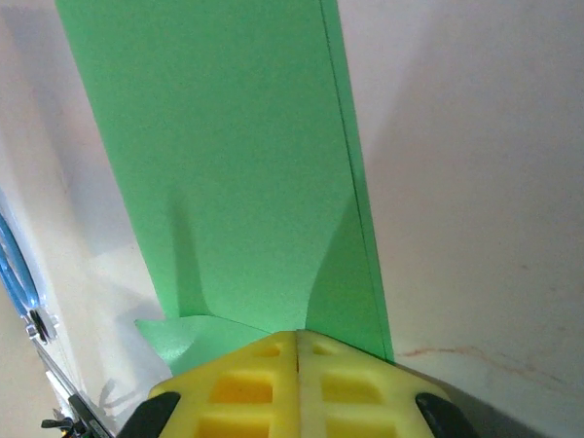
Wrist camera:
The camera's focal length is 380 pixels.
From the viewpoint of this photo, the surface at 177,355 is 15.4cm away.
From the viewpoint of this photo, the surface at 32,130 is 20.0cm away.
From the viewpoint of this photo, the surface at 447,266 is 5.9cm away.
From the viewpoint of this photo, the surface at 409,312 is 6.8cm away.
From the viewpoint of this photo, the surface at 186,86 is 9.1cm away.
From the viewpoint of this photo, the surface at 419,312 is 6.6cm away.
